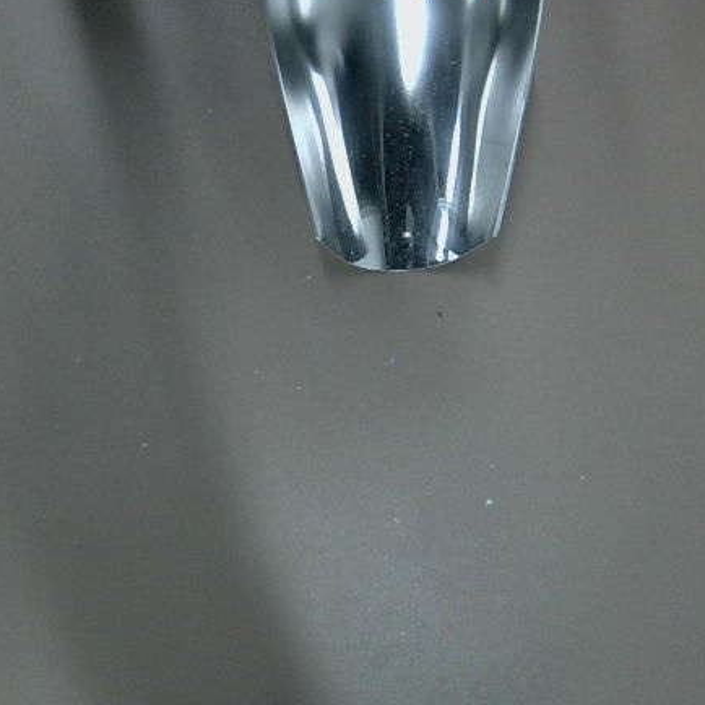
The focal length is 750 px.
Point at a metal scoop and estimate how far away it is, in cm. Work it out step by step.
Position in the image: (405, 23)
Opposite edges: (285, 97), (525, 97)
Size in pixels = 525 − 285 = 240 px
Physical size ≈ 9.0 cm
Distance = focal length × physical size / size in pixels = 750 × 9.0 / 240 = 28.1 cm
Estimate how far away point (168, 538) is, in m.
0.31
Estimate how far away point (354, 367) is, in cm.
30.5
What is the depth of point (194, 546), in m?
0.31
